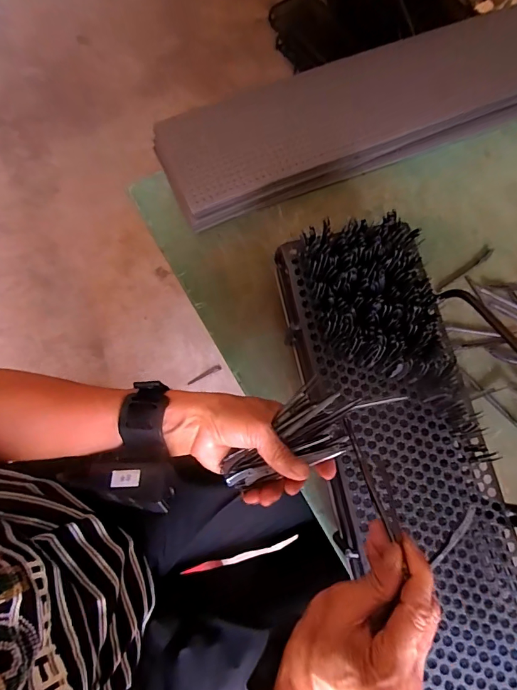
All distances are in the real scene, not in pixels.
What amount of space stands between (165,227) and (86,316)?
67.6 cm

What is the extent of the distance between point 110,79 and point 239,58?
1.356 feet

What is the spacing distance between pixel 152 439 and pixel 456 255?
43.5 centimetres

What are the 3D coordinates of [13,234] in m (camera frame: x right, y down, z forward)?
(-0.657, -0.297, 1.143)

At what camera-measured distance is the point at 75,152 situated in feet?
4.003

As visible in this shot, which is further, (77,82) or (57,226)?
(77,82)

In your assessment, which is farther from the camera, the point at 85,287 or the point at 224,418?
the point at 85,287

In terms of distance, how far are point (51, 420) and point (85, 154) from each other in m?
1.139

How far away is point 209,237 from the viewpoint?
513 millimetres

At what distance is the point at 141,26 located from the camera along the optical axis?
1371 mm

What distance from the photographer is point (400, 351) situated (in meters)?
0.359

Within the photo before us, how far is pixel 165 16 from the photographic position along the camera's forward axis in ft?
4.588

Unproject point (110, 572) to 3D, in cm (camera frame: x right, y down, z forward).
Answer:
(-13.5, 21.0, 37.7)

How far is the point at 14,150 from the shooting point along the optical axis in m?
1.196

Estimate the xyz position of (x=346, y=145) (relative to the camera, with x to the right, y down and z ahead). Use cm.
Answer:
(11.4, -25.3, 52.0)

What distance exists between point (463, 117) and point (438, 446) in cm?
45.4

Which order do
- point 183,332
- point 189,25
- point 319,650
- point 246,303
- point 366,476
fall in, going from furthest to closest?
point 189,25 → point 183,332 → point 246,303 → point 366,476 → point 319,650

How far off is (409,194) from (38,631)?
587mm

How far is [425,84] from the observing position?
56.1 centimetres

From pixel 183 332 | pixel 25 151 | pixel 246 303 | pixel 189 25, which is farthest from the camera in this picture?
pixel 189 25

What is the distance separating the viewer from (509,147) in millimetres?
557

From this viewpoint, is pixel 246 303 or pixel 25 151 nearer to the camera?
pixel 246 303

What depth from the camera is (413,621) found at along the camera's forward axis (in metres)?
0.216
